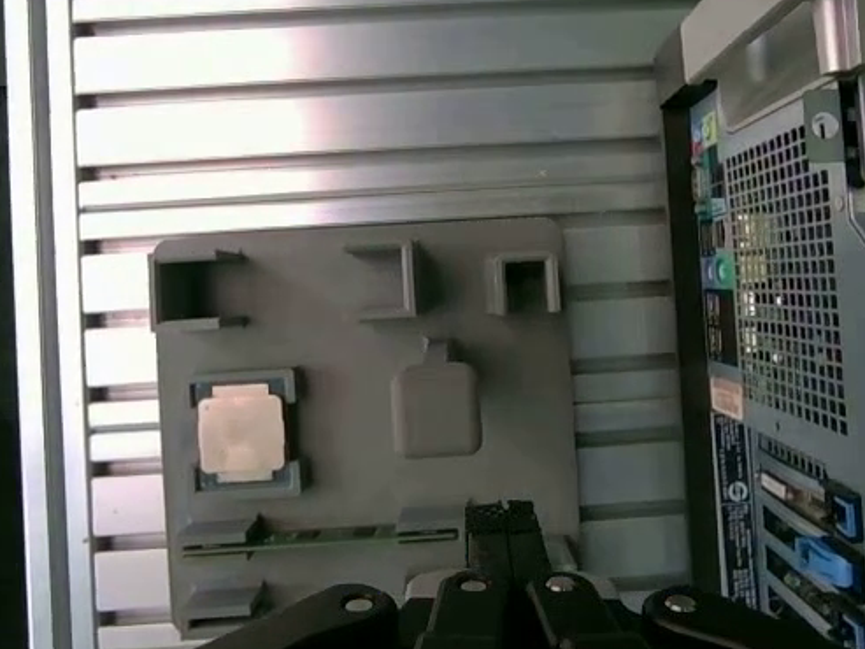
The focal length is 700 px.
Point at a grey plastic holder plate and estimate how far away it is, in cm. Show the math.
Position in the image: (327, 311)
Edge pixels: (164, 436), (572, 409)
Span in pixels = √((572 − 164)² + (436 − 409)²) = 409 px
Real span ≈ 21.7 cm
Distance = focal length × real span / span in pixels = 700 × 21.7 / 409 = 37.1 cm
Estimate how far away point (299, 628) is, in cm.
9.6
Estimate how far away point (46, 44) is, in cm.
38.1
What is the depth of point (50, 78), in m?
0.378
